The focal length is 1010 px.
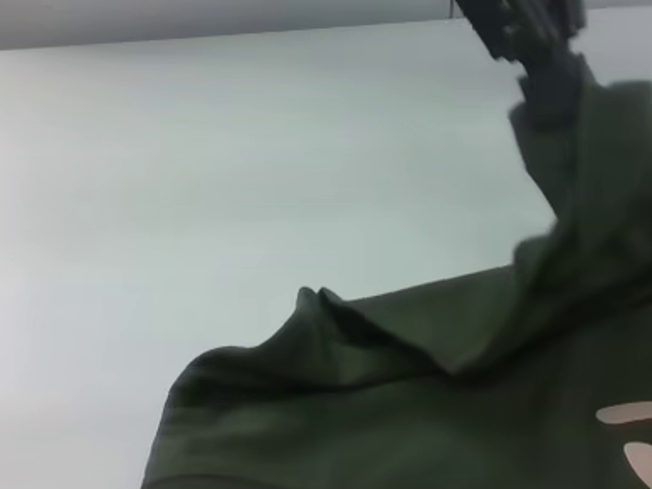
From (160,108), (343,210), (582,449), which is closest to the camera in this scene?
(582,449)

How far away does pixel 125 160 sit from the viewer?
2.035 ft

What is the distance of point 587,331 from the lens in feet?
1.44

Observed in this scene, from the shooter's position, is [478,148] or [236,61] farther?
[236,61]

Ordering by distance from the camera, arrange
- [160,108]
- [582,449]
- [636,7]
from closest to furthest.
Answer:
[582,449]
[160,108]
[636,7]

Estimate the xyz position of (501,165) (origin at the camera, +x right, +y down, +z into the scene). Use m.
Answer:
(0.104, -0.047, 0.603)

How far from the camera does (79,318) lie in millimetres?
468

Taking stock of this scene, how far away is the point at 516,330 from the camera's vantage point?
42.7 centimetres

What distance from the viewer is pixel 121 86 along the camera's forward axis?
2.402ft

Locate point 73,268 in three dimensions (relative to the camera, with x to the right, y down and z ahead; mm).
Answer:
(-125, 12, 508)

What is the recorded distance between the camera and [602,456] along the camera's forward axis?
374 millimetres

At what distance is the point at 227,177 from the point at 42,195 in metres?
0.10

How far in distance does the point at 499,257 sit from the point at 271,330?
128 mm

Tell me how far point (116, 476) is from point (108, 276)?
14.5 cm

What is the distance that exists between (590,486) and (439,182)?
25.9 centimetres

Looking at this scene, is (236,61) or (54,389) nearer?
(54,389)

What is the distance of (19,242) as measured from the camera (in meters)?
0.53

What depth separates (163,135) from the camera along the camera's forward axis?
653 millimetres

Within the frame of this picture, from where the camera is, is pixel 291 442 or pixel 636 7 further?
pixel 636 7

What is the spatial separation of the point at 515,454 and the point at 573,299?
0.302 ft

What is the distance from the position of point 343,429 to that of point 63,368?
12.7 centimetres

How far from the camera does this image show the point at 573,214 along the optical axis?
0.43 meters

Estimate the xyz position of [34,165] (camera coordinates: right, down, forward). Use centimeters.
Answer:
(-17.3, -4.7, 61.4)
